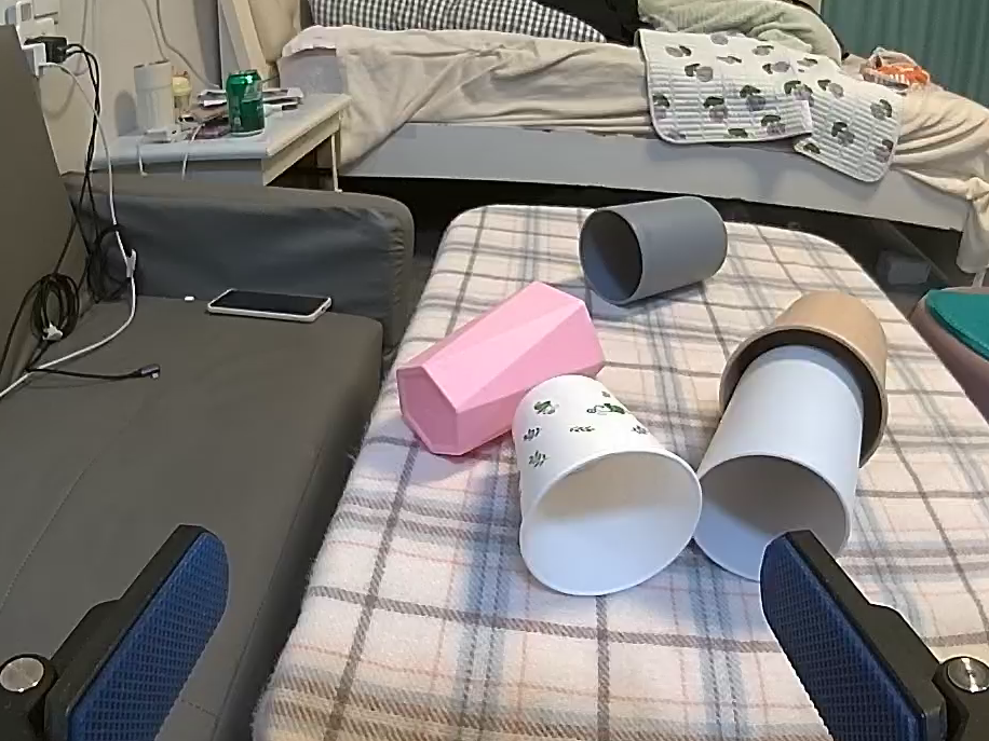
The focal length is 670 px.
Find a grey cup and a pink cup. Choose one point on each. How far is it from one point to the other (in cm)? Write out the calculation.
Grey cup: pixel (638, 248), depth ≈ 48.8 cm
Pink cup: pixel (459, 389), depth ≈ 30.7 cm
Gap in the image plane ≈ 15.6 cm
Depth gap = 48.8 - 30.7 = 18.1 cm
Total distance = √(gap in the image plane² + depth gap²) = √(15.6² + 18.1²) = 23.9 cm
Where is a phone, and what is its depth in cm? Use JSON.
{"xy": [236, 302], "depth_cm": 88.0}
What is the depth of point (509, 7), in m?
1.550
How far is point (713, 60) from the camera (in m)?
1.446
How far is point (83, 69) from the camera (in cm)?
97.6
